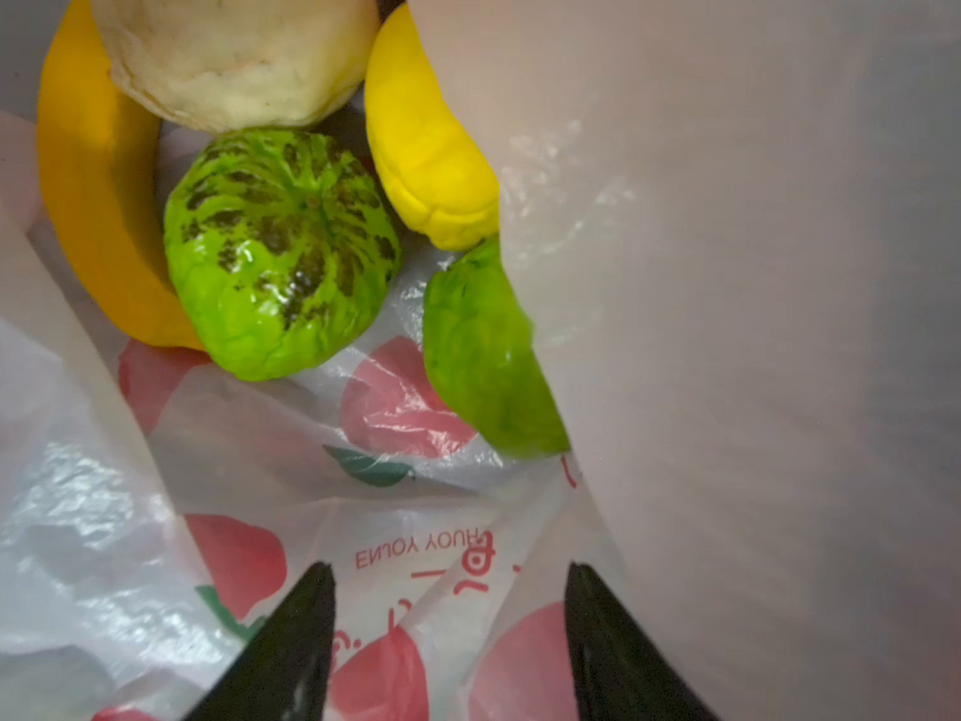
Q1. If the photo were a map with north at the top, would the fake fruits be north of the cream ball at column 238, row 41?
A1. no

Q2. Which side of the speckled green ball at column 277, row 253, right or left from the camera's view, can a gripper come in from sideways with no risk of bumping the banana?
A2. right

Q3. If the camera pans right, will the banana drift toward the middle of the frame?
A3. no

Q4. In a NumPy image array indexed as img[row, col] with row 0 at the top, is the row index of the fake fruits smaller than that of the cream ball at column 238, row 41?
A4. no

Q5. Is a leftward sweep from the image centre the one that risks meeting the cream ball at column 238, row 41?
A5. yes

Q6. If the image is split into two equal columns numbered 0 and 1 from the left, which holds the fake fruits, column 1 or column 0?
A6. column 0

